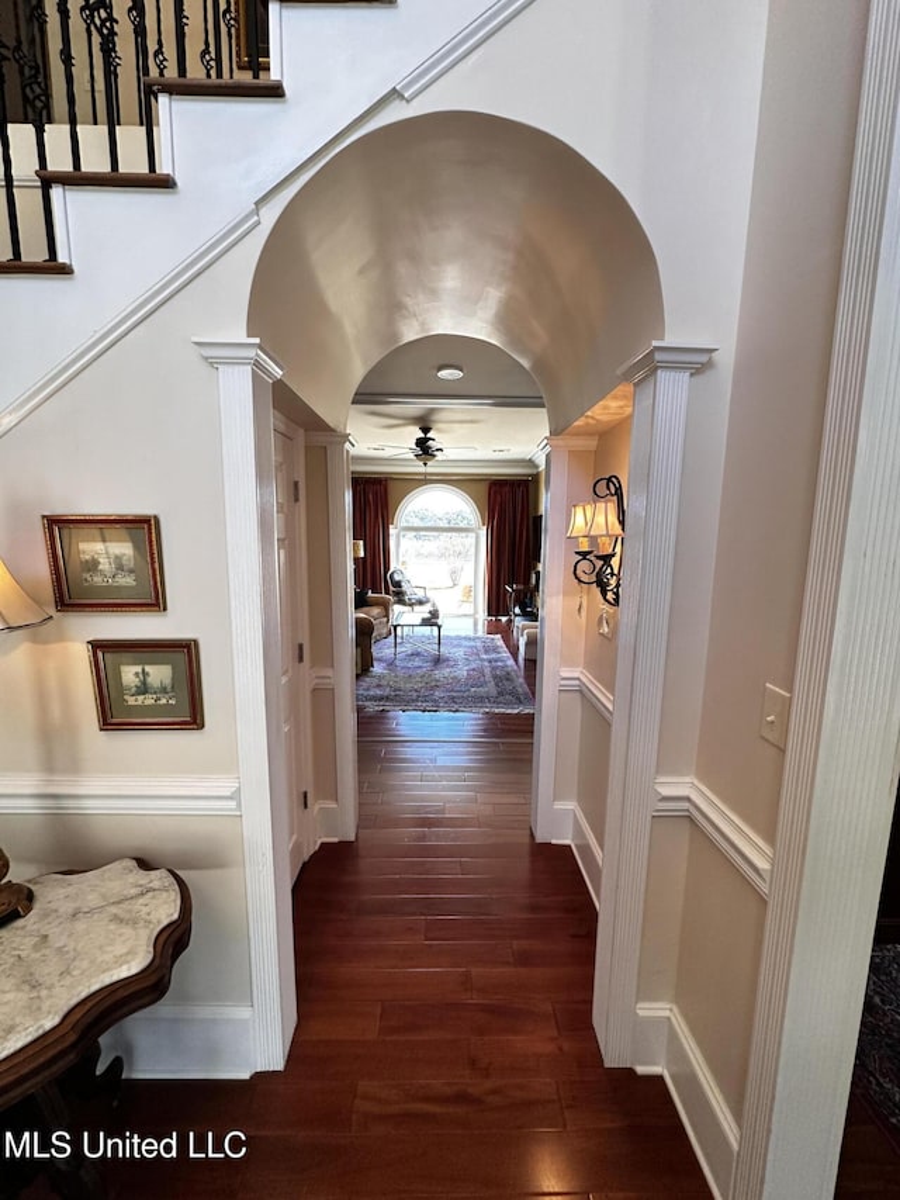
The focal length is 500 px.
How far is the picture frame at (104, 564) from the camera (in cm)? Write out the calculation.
Opposite edges: (48, 565), (163, 565)
Real size ≈ 31.3 cm
Apparent size = 163 - 48 = 115 px
Depth = focal length × real size / apparent size = 500 × 31.3 / 115 = 136.1 cm
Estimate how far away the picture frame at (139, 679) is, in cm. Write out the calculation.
Opposite edges: (93, 685), (202, 685)
Real size ≈ 30.9 cm
Apparent size = 202 - 93 = 109 px
Depth = focal length × real size / apparent size = 500 × 30.9 / 109 = 141.7 cm
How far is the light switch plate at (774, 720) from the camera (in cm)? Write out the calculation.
Opposite edges: (778, 687), (772, 745)
Real size ≈ 13.7 cm
Apparent size = √((778 - 772)² + (745 - 687)²) = 58 px
Depth = focal length × real size / apparent size = 500 × 13.7 / 58 = 118.1 cm
